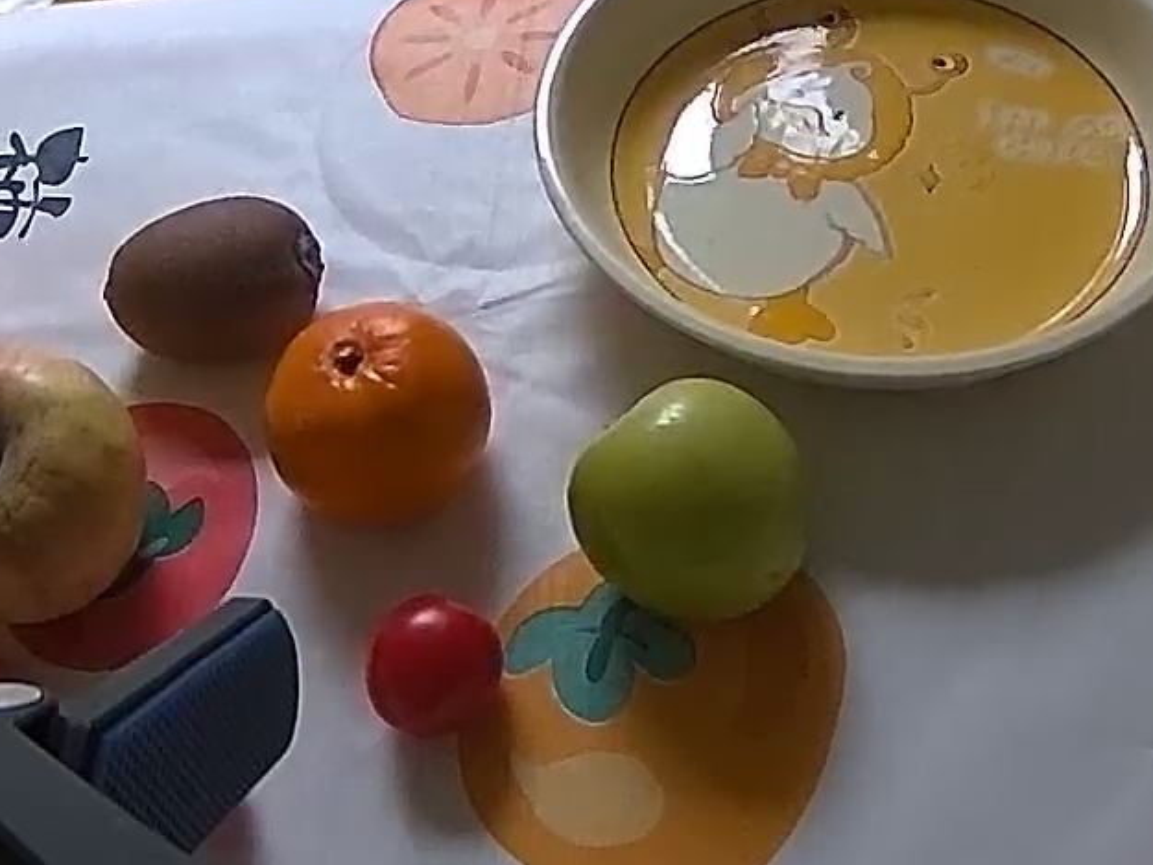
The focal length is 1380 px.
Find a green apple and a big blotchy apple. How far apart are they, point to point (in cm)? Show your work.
Green apple: pixel (687, 497), depth ≈ 30.6 cm
Big blotchy apple: pixel (10, 487), depth ≈ 29.7 cm
Gap across the image ≈ 16.3 cm
Depth gap = 30.6 - 29.7 = 0.9 cm
Straight-line distance = sqrt(gap across the image^2 + depth gap^2) = sqrt(16.3^2 + 0.9^2) = 16.3 cm
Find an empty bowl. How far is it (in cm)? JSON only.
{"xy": [591, 189], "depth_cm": 39.5}
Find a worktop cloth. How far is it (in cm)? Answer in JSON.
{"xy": [1080, 484], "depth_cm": 35.1}
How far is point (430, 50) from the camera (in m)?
0.47
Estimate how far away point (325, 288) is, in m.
0.40
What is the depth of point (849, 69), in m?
0.44
